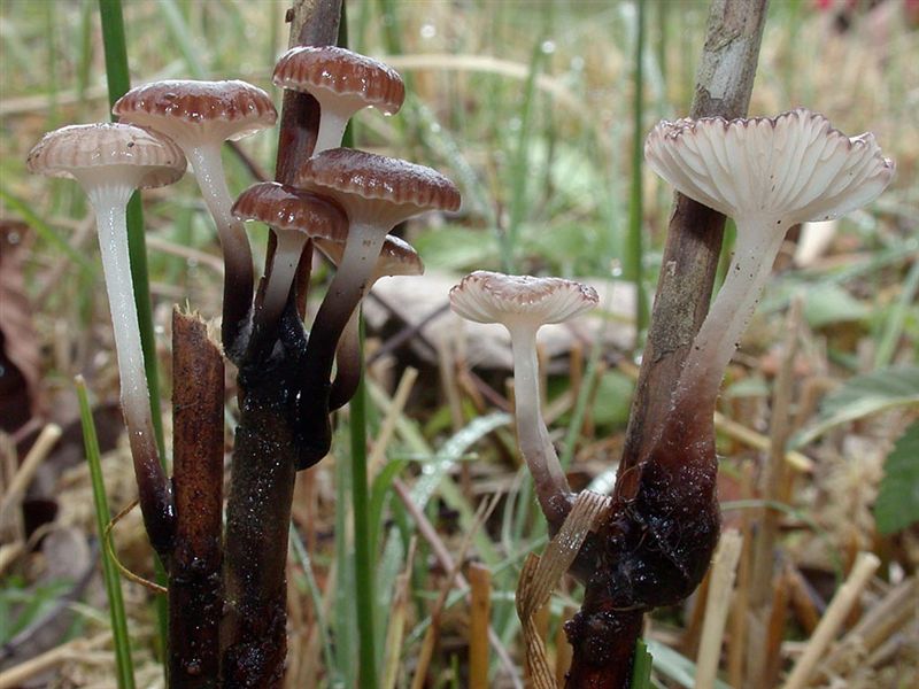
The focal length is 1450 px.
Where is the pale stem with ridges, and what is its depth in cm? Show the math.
Location: (534, 425)
Edges: (516, 322), (555, 524)
Size in the image = sqrt((555 - 516)^2 + (524 - 322)^2) = 206 px
Real size ≈ 1.8 cm
Distance = focal length * real size / size in the image = 1450 * 1.8 / 206 = 12.7 cm
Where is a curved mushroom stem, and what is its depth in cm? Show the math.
Location: (132, 361)
Edges: (105, 185), (163, 557)
Size in the image = sqrt((163 - 105)^2 + (557 - 185)^2) = 376 px
Real size ≈ 3.2 cm
Distance = focal length * real size / size in the image = 1450 * 3.2 / 376 = 12.3 cm
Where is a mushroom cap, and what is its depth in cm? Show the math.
Location: (769, 165)
Edges: (645, 154), (893, 175)
Size in the image = sqrt((893 - 645)^2 + (175 - 154)^2) = 249 px
Real size ≈ 1.9 cm
Distance = focal length * real size / size in the image = 1450 * 1.9 / 249 = 11.1 cm
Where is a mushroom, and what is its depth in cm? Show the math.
Location: (109, 196)
Edges: (99, 124), (161, 551)
Size in the image = sqrt((161 - 99)^2 + (551 - 124)^2) = 431 px
Real size ≈ 3.6 cm
Distance = focal length * real size / size in the image = 1450 * 3.6 / 431 = 12.1 cm
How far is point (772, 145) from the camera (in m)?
0.11
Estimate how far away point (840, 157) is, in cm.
11.2
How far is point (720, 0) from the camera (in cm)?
12.2
